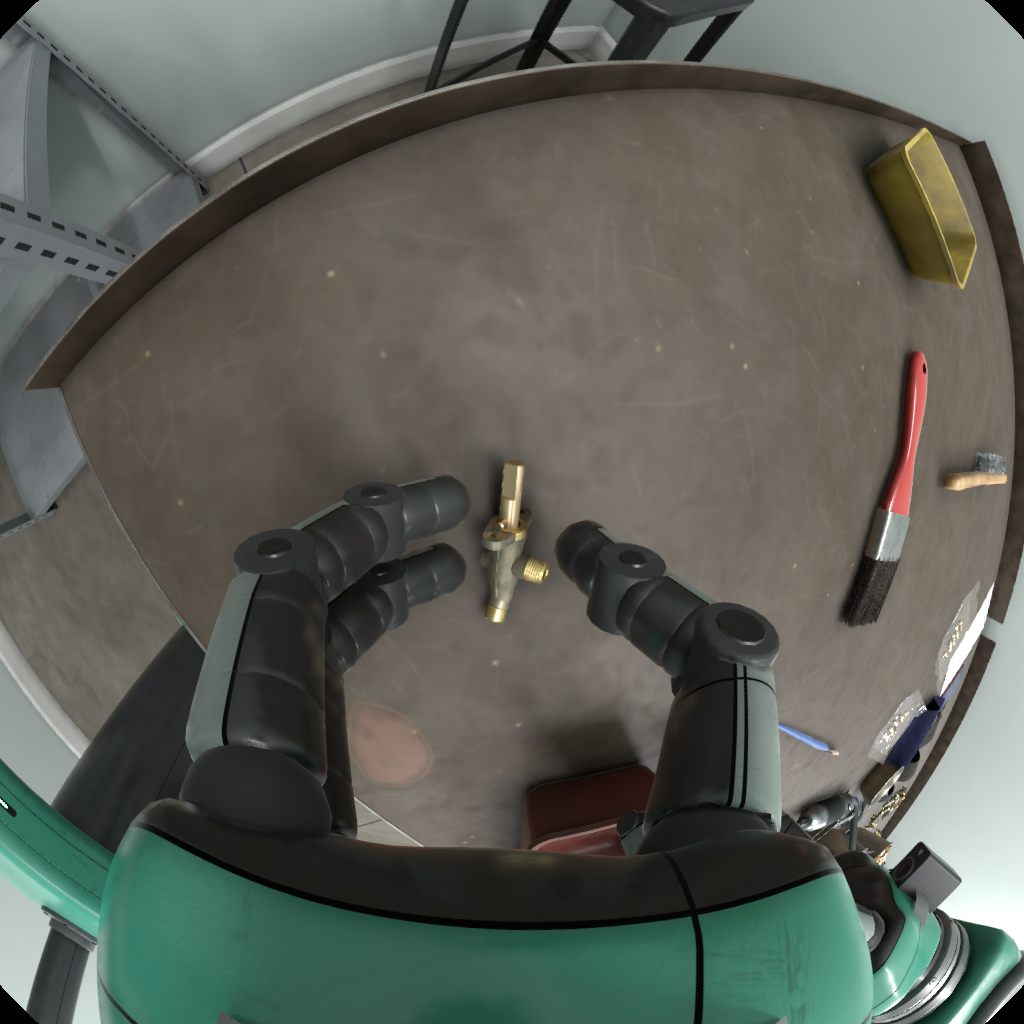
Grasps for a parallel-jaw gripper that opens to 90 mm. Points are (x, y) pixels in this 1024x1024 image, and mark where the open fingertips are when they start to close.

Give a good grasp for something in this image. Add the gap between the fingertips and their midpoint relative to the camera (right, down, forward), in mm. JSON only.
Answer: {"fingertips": [[452, 547], [565, 533]], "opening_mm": 48, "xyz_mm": [-1, 12, 171]}

